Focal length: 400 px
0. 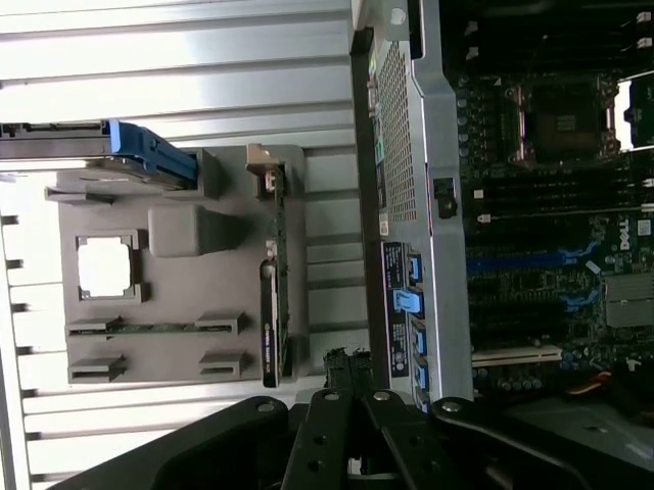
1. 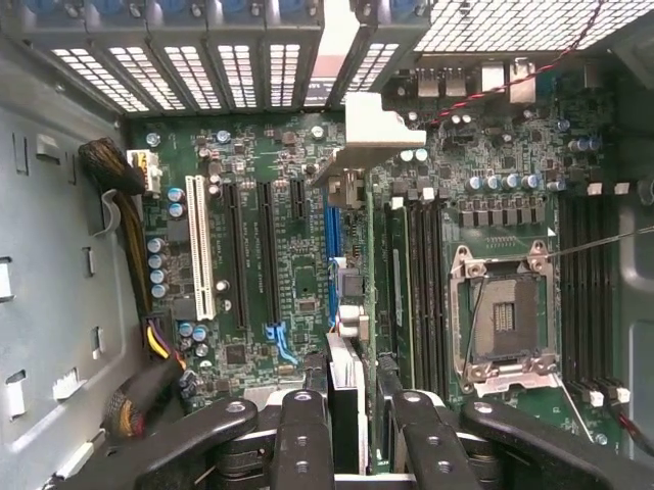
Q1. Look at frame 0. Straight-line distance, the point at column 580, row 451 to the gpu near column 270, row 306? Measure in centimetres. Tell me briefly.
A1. 22.4 centimetres

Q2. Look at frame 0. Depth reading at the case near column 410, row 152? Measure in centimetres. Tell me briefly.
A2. About 22.2 centimetres.

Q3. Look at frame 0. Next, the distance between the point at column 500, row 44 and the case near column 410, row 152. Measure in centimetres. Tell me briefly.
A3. About 19.3 centimetres.

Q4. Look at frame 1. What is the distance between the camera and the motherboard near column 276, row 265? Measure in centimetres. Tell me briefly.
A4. 24.9 centimetres, roughly.

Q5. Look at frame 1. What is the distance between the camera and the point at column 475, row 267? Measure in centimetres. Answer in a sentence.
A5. The camera is 26.4 centimetres from the point at column 475, row 267.

